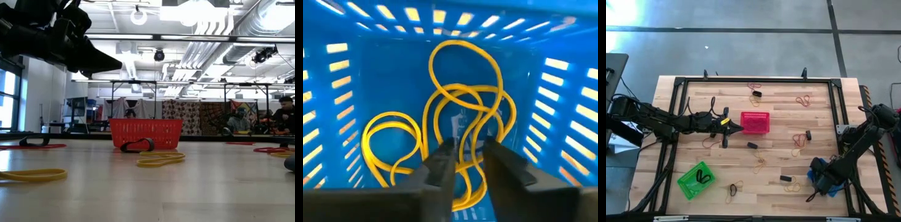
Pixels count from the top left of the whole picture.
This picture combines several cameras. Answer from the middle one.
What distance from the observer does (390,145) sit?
0.113 m

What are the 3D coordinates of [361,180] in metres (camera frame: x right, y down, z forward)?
(-0.050, 0.040, 0.113)

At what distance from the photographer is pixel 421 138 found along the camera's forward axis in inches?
4.40

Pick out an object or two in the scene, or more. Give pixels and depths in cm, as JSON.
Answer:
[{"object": "blue basket", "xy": [307, 92], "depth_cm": 6.7}]

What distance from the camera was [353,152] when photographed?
0.332ft

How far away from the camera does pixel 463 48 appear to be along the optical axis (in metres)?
0.096

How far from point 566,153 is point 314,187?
10.1 centimetres

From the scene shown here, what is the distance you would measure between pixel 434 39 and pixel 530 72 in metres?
0.051

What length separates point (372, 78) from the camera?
9.8 cm

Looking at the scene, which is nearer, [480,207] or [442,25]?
[442,25]

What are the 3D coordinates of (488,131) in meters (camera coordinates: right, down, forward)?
(0.021, 0.012, 0.113)

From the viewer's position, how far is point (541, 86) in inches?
3.88

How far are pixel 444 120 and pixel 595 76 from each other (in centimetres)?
6.9

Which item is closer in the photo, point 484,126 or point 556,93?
point 556,93

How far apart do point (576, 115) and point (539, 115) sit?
23mm

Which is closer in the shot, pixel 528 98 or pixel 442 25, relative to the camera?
pixel 442 25

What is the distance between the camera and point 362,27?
7.5 cm

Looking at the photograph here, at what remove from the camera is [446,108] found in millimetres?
107
